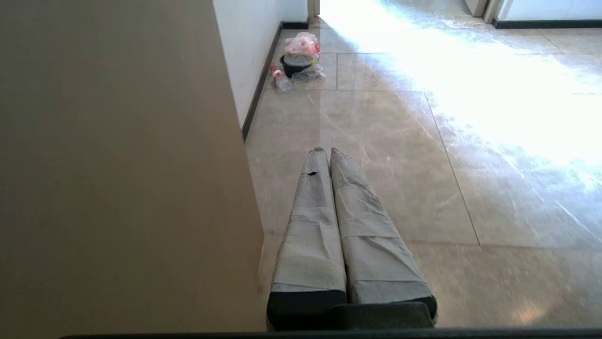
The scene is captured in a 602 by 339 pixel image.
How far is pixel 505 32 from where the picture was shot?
1878 millimetres

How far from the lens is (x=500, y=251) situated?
0.836 metres

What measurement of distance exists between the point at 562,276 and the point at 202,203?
927mm

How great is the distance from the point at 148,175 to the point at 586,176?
133.2 cm

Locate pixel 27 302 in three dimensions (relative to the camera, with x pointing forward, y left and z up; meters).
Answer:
(0.135, 0.121, -0.057)

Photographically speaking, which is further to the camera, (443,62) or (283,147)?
(443,62)

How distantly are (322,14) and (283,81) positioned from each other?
1.064 m

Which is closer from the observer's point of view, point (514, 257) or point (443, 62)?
point (514, 257)

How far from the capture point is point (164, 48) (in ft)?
0.817

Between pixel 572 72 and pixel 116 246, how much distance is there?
2.044m

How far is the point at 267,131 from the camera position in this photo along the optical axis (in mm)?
1249

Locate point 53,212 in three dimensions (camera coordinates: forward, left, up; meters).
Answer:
(0.147, 0.120, -0.019)

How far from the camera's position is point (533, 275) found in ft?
2.577

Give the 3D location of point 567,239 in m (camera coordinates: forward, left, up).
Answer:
(0.855, -0.749, -0.184)

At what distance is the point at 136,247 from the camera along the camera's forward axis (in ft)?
0.702

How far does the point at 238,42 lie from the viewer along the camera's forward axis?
1.118 meters

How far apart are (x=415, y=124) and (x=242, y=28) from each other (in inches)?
30.63

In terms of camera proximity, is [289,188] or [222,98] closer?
[222,98]

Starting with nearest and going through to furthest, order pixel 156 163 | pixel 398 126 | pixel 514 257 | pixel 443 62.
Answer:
pixel 156 163 < pixel 514 257 < pixel 398 126 < pixel 443 62

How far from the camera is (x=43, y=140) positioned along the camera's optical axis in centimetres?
14.1

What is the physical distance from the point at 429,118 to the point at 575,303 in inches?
30.59

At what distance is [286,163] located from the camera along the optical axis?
1112 mm

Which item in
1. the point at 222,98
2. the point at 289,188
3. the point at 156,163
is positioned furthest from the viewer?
the point at 289,188
